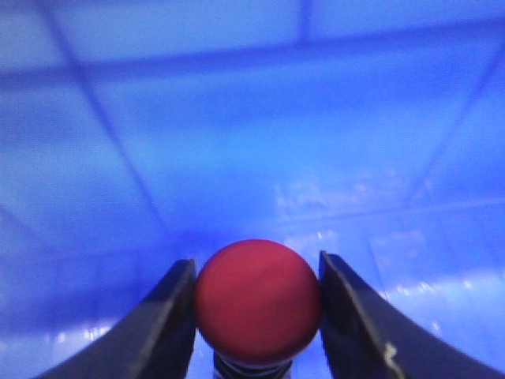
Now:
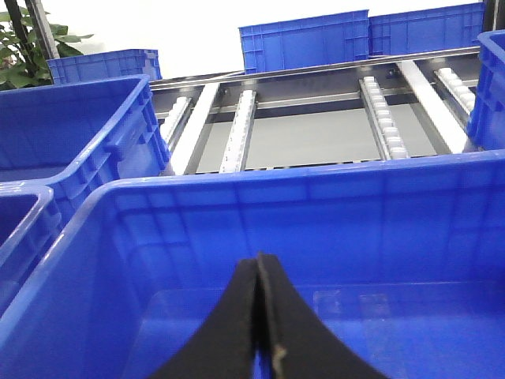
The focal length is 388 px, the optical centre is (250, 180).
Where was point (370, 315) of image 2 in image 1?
[394, 279]
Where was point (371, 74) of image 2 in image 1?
out of view
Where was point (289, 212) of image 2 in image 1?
[241, 90]
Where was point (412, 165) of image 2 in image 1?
out of view
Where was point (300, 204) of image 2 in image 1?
[272, 68]
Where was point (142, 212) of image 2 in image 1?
out of view
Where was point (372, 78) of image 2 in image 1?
out of view
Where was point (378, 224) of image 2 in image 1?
[453, 107]
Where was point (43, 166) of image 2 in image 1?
out of view
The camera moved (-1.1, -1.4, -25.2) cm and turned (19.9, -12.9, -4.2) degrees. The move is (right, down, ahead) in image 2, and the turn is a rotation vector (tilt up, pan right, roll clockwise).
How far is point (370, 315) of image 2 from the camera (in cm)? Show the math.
In image 1: (394, 279)
Lens distortion: small
Without the rotation = (394, 279) rotated by (-19.9, 12.9, 4.2) degrees = (530, 490)
Parallax in y = 490 - 315 = 175 px
Pixels from centre = 490 - 180 = 310 px
Depth = (focal length · move down - pixels from centre · move ahead) / parallax = (388 · (-1.4) - 310 · (-25.2)) / 175 = (-543.2 - (-7812)) / 175 = 7268.8 / 175 = 41.5 cm
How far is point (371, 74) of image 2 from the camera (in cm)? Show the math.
In image 1: out of view, so can't triangulate
Depth by eye ≈ 99.3 cm
